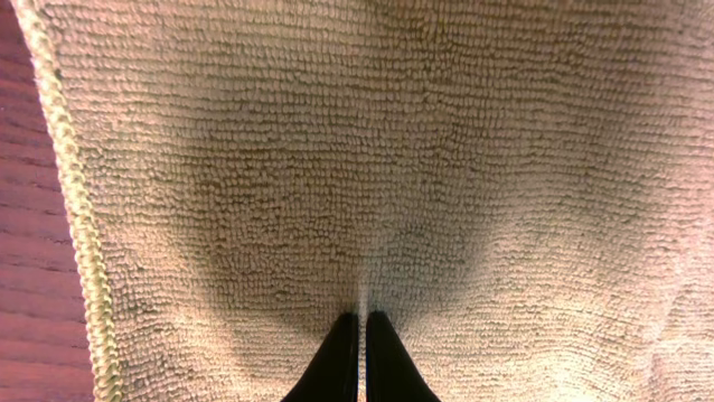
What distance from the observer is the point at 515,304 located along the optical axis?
9.3cm

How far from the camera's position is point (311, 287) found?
3.34 inches

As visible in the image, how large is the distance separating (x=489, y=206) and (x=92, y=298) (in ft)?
0.30

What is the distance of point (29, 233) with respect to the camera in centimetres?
7.5

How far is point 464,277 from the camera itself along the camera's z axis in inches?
3.49

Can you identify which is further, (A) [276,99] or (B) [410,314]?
(B) [410,314]

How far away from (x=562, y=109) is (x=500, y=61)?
0.059 ft

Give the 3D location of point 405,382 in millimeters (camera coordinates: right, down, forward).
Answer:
(8, 30, 59)

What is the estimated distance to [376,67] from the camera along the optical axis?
0.231 feet

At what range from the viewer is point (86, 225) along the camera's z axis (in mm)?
74

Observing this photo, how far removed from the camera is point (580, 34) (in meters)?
0.07

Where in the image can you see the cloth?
[390, 146]

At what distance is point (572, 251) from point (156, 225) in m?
0.10

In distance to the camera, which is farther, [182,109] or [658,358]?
[658,358]

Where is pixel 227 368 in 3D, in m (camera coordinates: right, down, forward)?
(-0.032, 0.041, 0.089)

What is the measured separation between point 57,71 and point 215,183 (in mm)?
32

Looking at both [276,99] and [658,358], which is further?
[658,358]

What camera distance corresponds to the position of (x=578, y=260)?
0.09 meters
